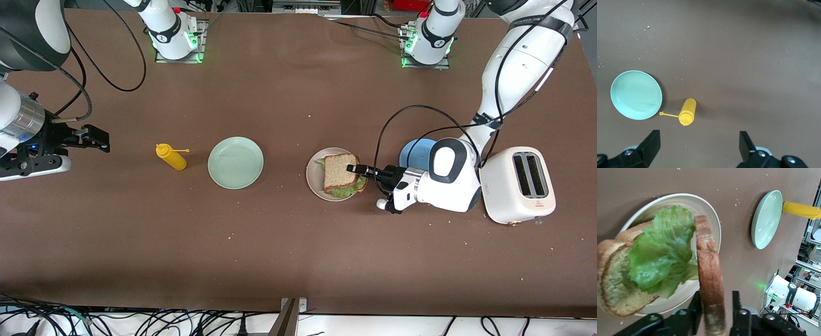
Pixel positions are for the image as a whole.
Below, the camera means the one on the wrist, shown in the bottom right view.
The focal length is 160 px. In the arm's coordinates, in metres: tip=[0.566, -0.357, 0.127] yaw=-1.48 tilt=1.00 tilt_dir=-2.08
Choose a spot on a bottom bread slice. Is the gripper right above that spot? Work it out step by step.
Bottom bread slice: at (616, 283)
Where the gripper would land: (672, 269)
Offset right in the image ≈ -0.057 m
Offset up in the image ≈ 0.016 m, ignoring height (the point only appears below the landing spot because of the viewpoint)
Image right, in the arm's axes = (cos(yaw), sin(yaw)) = (cos(-1.48), sin(-1.48)) = (0.091, -0.996)
Image up, in the arm's axes = (-sin(yaw), cos(yaw)) = (0.996, 0.091)
Move = offset right * image right + offset up * image up = -0.057 * (0.091, -0.996) + 0.016 * (0.996, 0.091) = (0.011, 0.058) m
Goal = tip + move = (0.566, -0.357) + (0.011, 0.058) = (0.577, -0.299) m
Length of the move = sqrt(0.011^2 + 0.058^2) = 0.059 m
Lined up (within 0.02 m)? 0.059 >= 0.02, so no
